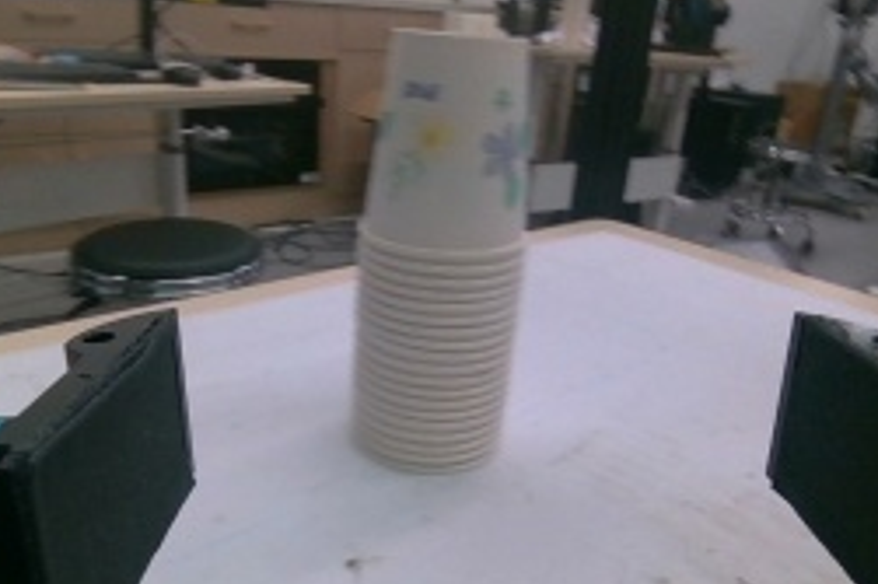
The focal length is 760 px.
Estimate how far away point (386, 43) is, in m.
2.89
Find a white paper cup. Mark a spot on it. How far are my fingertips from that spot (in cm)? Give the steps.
Where the fingertips would meet: pixel (477, 395), depth ~ 11.4 cm
White paper cup: pixel (452, 152), depth ~ 28.3 cm
Ahead = object depth - fingertip depth = 28.3 - 11.4 = 16.9 cm
Right of the fingertips ~ 0.5 cm
Down from the fingertips ~ -8.0 cm
Distance = sqrt(ahead**2 + right**2 + down**2) = sqrt(16.9**2 + 0.5**2 + (-8.0)**2) = 18.7 cm
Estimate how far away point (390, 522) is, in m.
0.30
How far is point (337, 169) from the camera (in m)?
2.97
